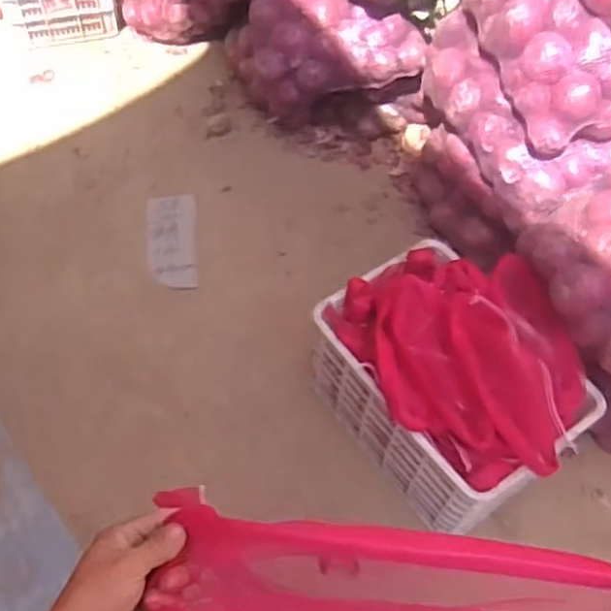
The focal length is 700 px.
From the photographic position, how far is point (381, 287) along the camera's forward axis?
1.46m

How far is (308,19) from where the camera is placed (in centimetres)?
178.6

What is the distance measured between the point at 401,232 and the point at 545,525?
0.82 m

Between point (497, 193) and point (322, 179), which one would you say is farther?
point (322, 179)

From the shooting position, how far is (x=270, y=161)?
206.3 cm

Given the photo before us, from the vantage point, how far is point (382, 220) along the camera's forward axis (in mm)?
1937

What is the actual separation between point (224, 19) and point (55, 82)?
537 mm

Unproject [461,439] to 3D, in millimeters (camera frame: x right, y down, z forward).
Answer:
(281, 249, 1283)

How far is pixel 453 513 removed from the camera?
135.1 cm

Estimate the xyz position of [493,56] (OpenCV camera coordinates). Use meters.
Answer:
(0.383, -0.508, 1.512)

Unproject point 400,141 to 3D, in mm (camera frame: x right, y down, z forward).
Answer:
(264, -461, 2053)

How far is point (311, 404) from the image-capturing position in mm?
1606

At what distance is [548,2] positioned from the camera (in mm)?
1413

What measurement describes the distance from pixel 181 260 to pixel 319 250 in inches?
14.53

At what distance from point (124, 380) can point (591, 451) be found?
1.06 metres

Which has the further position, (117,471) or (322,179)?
(322,179)

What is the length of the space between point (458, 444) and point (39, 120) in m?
1.50

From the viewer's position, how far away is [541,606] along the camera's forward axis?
0.61 m

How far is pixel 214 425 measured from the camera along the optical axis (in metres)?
1.55

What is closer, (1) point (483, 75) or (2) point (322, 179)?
(1) point (483, 75)

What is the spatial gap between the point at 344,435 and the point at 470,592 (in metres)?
0.42
